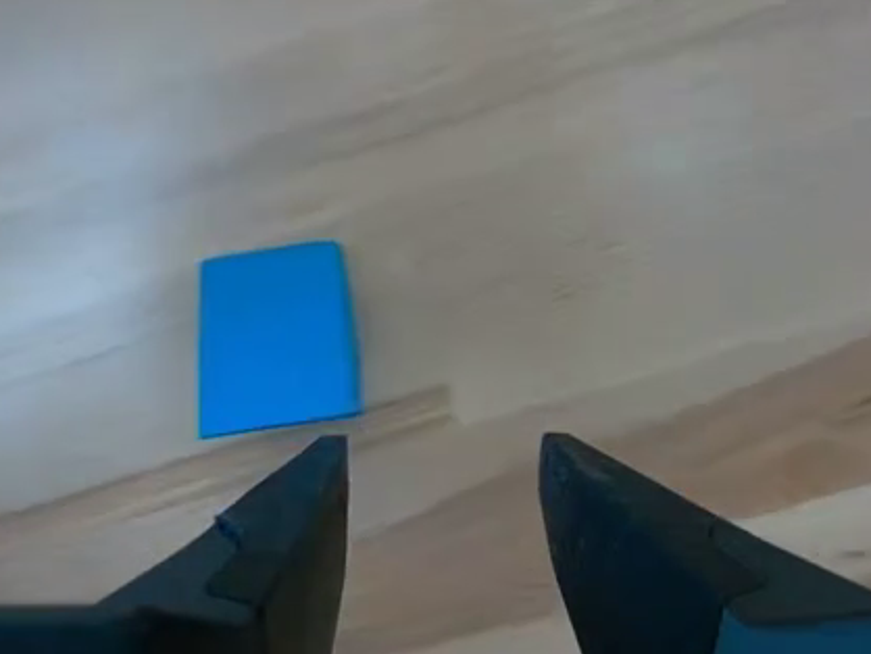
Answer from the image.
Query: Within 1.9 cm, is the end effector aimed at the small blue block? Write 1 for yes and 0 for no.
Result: 0
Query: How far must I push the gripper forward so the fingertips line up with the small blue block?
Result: 3.5 cm
